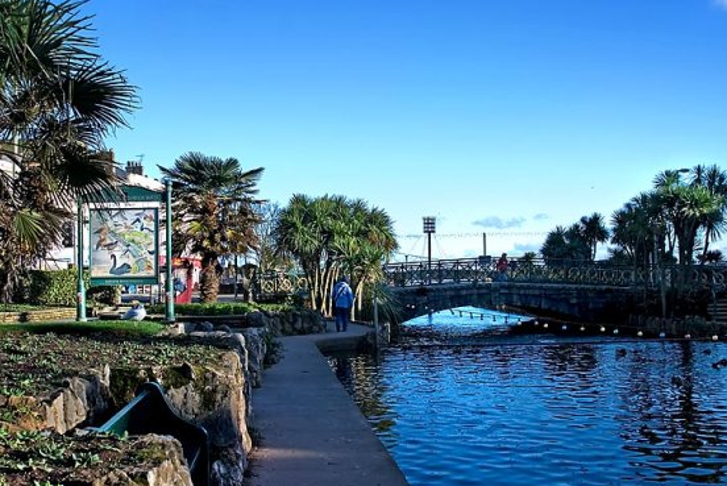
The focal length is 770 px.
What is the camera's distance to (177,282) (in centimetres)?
3783

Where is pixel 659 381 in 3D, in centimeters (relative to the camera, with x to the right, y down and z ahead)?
(693, 326, 1841)

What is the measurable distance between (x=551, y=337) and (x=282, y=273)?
13.2m

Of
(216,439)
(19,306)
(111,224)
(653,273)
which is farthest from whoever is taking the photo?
(653,273)

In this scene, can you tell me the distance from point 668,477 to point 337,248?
2466cm

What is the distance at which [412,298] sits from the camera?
42.9 m

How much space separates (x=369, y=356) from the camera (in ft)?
80.4

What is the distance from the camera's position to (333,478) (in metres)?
7.66

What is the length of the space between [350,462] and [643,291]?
40177 mm

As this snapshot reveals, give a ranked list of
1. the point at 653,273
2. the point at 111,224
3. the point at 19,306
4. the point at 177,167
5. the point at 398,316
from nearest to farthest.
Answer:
1. the point at 111,224
2. the point at 19,306
3. the point at 177,167
4. the point at 398,316
5. the point at 653,273

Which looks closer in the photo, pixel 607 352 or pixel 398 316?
pixel 607 352

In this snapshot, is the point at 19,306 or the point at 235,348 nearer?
the point at 235,348

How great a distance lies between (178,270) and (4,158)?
34.7 m

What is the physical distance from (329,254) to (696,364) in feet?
56.9

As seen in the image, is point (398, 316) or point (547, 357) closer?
point (547, 357)

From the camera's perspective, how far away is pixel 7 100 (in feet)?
30.9

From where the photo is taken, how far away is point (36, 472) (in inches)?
146

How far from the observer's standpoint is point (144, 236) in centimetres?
1762

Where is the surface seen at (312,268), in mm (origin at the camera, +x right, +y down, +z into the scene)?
(-2370, 1173, 35725)

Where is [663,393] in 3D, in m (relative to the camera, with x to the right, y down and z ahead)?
(6.24, 3.15, 16.35)

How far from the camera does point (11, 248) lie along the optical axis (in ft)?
30.1

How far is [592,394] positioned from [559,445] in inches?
219

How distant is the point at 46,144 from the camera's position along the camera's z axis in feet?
32.2
